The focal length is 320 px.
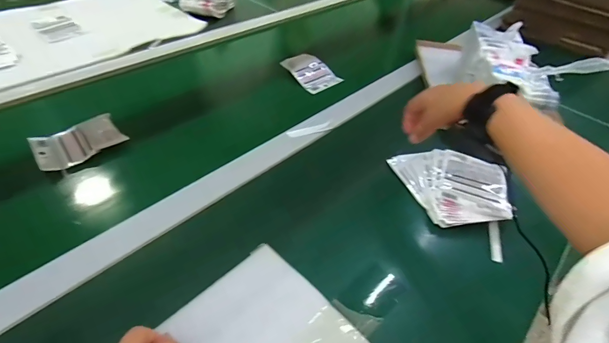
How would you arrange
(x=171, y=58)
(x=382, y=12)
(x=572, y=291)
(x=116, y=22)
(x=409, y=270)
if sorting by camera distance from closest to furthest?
(x=572, y=291) < (x=409, y=270) < (x=171, y=58) < (x=116, y=22) < (x=382, y=12)

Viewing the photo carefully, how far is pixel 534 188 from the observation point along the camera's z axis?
1.112ft

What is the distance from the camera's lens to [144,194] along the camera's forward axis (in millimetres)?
653

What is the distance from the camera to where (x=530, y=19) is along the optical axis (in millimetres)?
1007

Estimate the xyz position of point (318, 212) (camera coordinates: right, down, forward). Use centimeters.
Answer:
(3.1, 9.2, 71.0)

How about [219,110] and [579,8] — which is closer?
[219,110]

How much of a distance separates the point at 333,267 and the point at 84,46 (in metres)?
0.782

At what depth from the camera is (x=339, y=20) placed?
1.539m

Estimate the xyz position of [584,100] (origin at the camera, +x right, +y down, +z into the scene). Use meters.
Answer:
(0.679, -0.172, 0.798)

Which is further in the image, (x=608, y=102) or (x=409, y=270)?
(x=608, y=102)

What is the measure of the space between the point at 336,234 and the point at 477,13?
1357mm

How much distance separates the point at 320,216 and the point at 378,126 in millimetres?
229

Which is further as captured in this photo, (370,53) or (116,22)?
(370,53)

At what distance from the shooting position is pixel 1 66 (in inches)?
26.27

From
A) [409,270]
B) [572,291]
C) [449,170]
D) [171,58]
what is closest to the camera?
[572,291]

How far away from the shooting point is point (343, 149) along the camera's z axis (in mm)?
689

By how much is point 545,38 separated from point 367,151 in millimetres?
804

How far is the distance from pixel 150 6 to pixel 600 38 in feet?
4.170

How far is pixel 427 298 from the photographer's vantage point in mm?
599

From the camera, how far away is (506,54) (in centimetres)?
66.2

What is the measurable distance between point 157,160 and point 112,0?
2.043 ft

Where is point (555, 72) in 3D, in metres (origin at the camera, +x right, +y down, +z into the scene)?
(0.442, -0.173, 0.578)

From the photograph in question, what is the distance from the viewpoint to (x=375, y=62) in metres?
1.593
